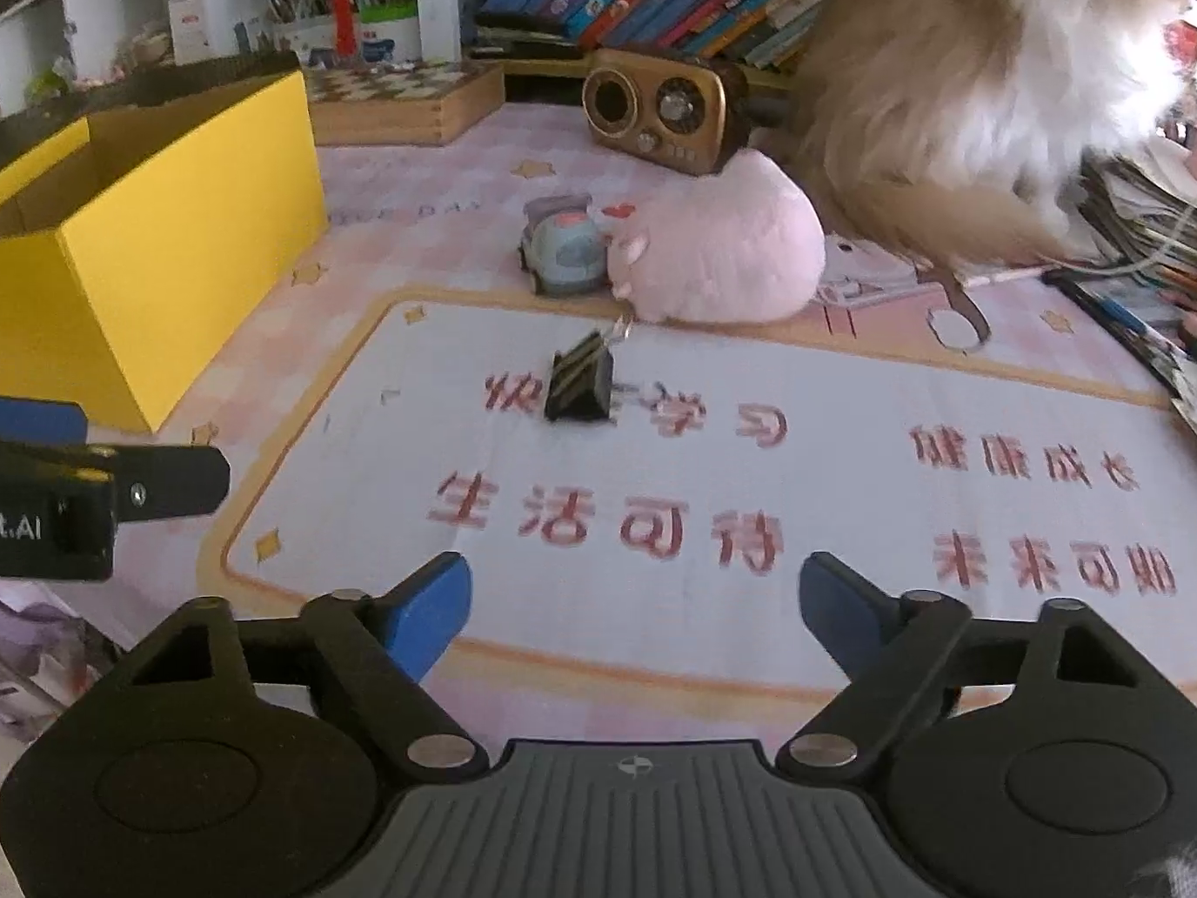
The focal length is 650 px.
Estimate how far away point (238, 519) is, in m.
0.230
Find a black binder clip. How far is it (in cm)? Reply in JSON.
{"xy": [579, 387], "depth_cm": 27.4}
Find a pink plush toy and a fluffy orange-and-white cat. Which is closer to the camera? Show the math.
Pink plush toy: pixel (725, 257), depth: about 29.2 cm
Fluffy orange-and-white cat: pixel (1004, 65), depth: about 35.3 cm
Depths: 29.2 < 35.3
Closer to the camera: pink plush toy
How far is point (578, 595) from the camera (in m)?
0.217
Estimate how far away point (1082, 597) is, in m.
0.212
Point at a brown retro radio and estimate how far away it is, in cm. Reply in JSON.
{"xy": [665, 109], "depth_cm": 45.2}
